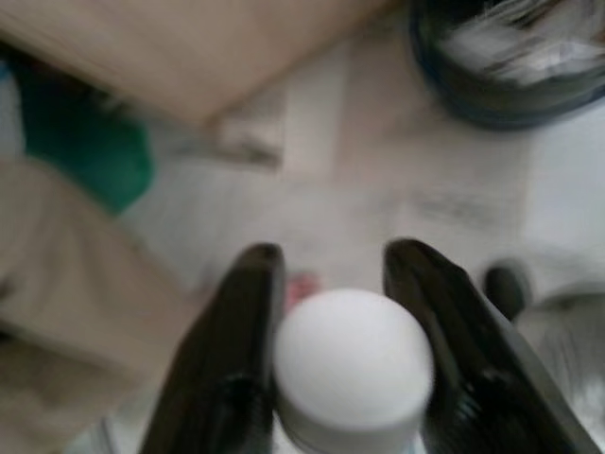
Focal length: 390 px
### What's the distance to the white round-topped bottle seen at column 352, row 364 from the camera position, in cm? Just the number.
6.3

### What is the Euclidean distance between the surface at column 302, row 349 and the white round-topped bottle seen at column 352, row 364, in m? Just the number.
0.009

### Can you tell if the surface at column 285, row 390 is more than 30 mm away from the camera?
yes

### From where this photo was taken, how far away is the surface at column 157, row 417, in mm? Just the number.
55

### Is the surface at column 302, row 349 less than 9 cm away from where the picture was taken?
yes

